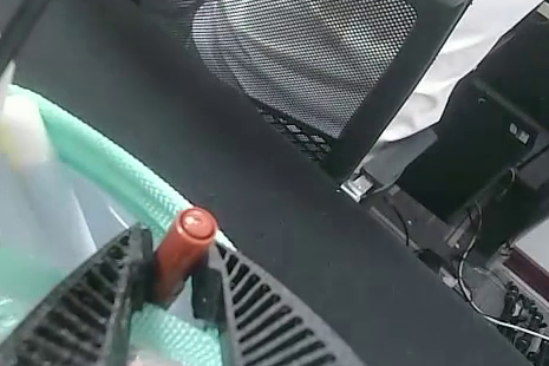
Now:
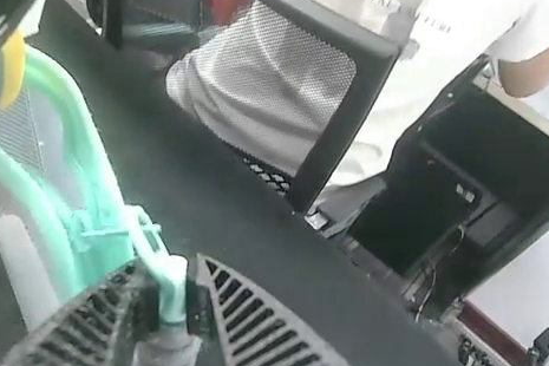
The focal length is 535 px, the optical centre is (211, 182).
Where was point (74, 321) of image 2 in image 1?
on the gripper
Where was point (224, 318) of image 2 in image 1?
on the gripper
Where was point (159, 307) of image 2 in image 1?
moved
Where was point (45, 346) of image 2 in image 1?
on the gripper
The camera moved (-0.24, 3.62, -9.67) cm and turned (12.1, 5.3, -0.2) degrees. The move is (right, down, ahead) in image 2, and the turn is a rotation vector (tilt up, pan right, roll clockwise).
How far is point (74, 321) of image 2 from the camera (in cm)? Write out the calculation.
Same point in image 1: it moves with the camera, so can't triangulate
Estimated depth ≈ 10.4 cm
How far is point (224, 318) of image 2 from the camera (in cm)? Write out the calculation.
Same point in image 1: it moves with the camera, so can't triangulate
Estimated depth ≈ 11.0 cm
